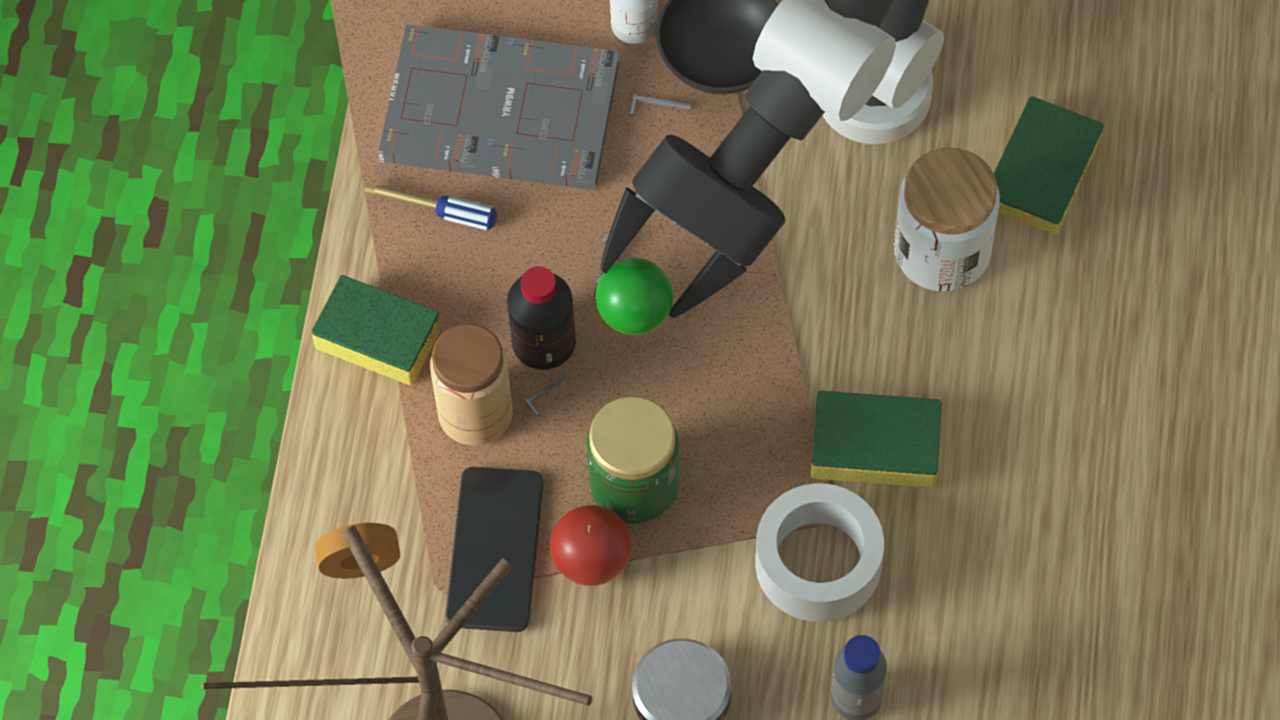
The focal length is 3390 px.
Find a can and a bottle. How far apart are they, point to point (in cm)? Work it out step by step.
Can: pixel (681, 682), depth ≈ 290.2 cm
Bottle: pixel (859, 678), depth ≈ 284.3 cm
Offset across the image ≈ 14.9 cm
Depth offset = 290.2 − 284.3 = 5.9 cm
Distance = √(offset across the image² + depth offset²) = √(14.9² + 5.9²) = 16.0 cm
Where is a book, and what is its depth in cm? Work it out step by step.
Position in the image: (499, 107)
Opposite edges: (391, 92), (607, 120)
Apparent span = √((607 − 391)² + (120 − 92)²) = 218 px
Real span ≈ 20.5 cm
Depth = focal length × real span ÷ apparent span = 3390 × 20.5 ÷ 218 = 318.8 cm
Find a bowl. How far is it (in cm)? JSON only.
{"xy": [713, 42], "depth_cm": 320.7}
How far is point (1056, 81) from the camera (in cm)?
319.1
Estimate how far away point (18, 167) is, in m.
4.141
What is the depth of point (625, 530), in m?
2.946
